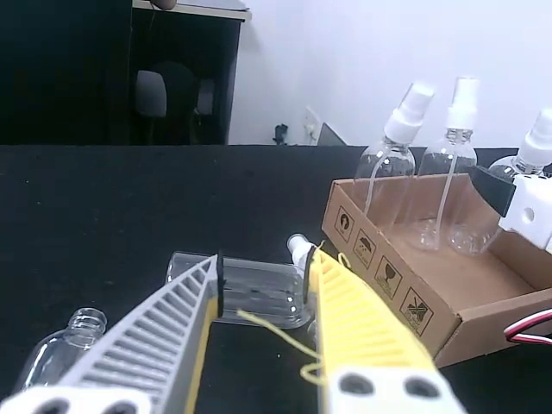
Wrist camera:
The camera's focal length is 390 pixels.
how much farther point (304, 106) is than point (40, 221): 127.7 cm
depth margin point (59, 129) over point (210, 172): 37.6 cm
more remote of the uncapped bottle @ (258, 297) and point (536, 254): Point (536, 254)
viewer distance to point (59, 298): 26.0 cm
depth at point (67, 161): 39.6 cm
